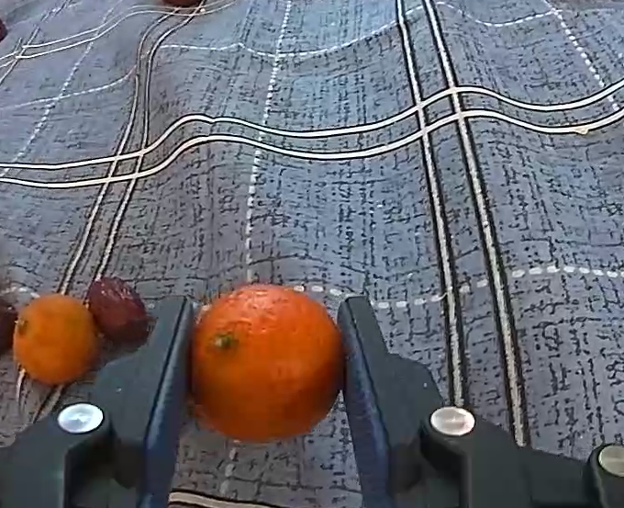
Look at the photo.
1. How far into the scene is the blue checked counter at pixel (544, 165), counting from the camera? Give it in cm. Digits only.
19.3
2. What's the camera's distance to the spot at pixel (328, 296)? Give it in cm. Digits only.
17.7
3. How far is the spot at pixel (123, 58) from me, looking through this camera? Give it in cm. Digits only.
32.1
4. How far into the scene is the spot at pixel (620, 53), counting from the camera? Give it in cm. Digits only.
21.5
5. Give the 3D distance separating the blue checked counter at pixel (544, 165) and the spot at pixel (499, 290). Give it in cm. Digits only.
5.7
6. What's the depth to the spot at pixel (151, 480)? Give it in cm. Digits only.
7.5
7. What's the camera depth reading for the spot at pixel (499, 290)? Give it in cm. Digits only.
16.7
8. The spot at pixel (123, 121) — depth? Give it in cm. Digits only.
28.3
